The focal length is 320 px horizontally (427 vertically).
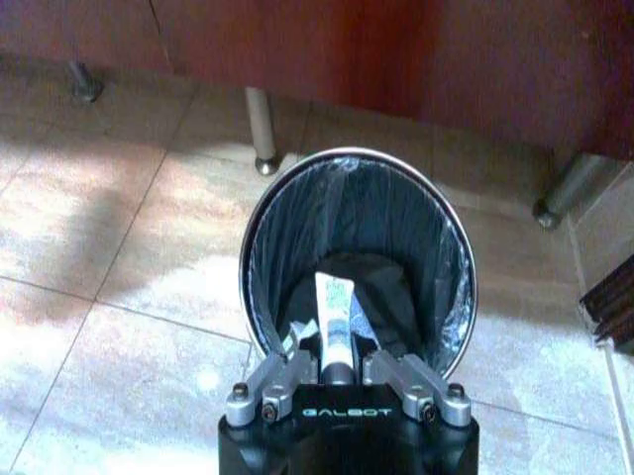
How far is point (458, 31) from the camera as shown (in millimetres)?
444

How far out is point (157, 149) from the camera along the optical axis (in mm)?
790

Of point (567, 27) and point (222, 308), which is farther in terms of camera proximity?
point (222, 308)

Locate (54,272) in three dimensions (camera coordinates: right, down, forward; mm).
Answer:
(-533, 44, 645)

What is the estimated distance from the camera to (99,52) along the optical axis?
61.2cm

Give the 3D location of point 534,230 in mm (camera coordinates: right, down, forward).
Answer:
(454, -21, 678)

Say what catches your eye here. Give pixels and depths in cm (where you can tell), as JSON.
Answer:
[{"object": "bin", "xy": [450, 247]}, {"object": "floor tiles", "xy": [119, 256], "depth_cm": 66.5}]

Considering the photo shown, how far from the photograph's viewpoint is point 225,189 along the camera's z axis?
74.0 centimetres

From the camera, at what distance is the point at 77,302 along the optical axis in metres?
0.621

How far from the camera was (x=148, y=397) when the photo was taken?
1.793 feet

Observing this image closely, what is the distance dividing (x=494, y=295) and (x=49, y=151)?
3.416ft

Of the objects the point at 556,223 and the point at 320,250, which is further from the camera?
the point at 556,223

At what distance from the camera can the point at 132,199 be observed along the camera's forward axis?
0.727 meters

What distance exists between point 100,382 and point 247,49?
0.498 m

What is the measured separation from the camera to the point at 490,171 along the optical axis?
748 millimetres

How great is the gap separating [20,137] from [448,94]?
0.997 meters

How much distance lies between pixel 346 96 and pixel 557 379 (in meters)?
0.511

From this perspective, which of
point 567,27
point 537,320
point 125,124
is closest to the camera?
point 567,27
